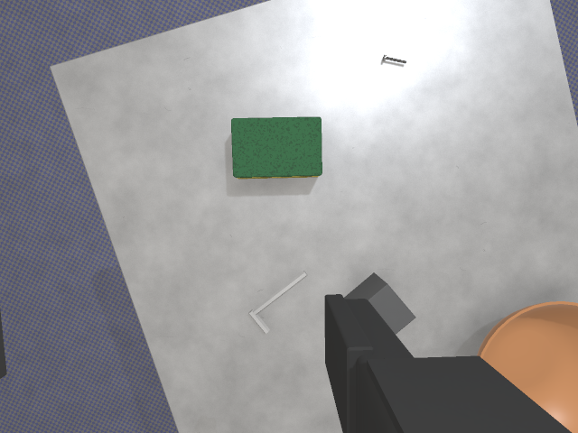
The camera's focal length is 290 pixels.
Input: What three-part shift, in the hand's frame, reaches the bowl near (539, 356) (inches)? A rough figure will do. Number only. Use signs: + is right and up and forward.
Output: (+14, -6, +9)
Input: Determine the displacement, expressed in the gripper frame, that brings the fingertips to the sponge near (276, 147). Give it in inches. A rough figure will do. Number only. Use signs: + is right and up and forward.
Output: (+1, +4, +8)
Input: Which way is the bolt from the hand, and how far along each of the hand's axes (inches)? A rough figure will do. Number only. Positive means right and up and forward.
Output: (+6, +8, +9)
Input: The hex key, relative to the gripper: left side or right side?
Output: right
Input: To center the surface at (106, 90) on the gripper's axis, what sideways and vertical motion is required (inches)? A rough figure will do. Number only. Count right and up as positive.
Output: (-6, +6)
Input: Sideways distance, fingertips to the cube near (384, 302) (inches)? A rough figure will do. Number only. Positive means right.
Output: +6
